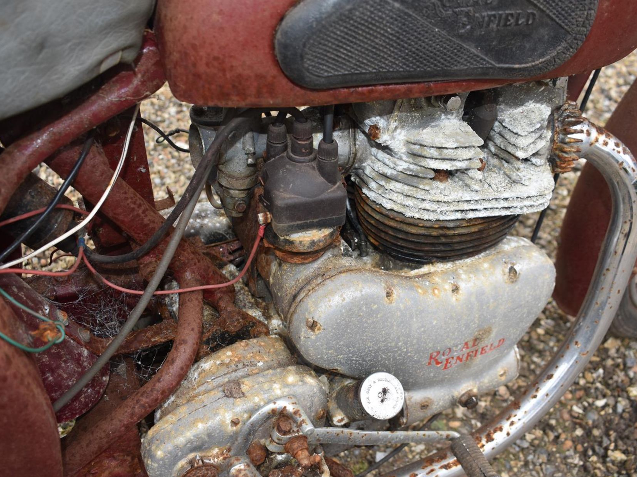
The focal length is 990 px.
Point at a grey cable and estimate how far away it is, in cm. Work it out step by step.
Location: (137, 308)
Opposite edges: (57, 410), (199, 187)
Size in pixels = √((199 - 57)² + (410 - 187)²) = 264 px
Real size ≈ 30.7 cm
Depth = focal length · real size / size in pixels = 990 · 30.7 / 264 = 115.1 cm
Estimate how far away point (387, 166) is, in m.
1.181
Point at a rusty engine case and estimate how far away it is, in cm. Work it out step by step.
Location: (415, 317)
Opposite edges: (282, 315), (536, 317)
Size in pixels = √((536 - 282)² + (317 - 315)²) = 254 px
Real size ≈ 32.4 cm
Depth = focal length · real size / size in pixels = 990 · 32.4 / 254 = 126.3 cm
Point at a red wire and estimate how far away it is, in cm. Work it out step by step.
Location: (191, 288)
Opposite edges: (105, 284), (252, 260)
Size in pixels = √((252 - 105)² + (284 - 260)²) = 149 px
Real size ≈ 17.8 cm
Depth = focal length · real size / size in pixels = 990 · 17.8 / 149 = 118.3 cm
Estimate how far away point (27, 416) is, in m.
1.033
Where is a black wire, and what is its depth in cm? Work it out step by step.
Location: (190, 188)
Opposite edges: (107, 264), (291, 107)
Size in pixels = √((291 - 107)² + (264 - 107)²) = 242 px
Real size ≈ 28.0 cm
Depth = focal length · real size / size in pixels = 990 · 28.0 / 242 = 114.5 cm
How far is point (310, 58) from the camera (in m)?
1.016
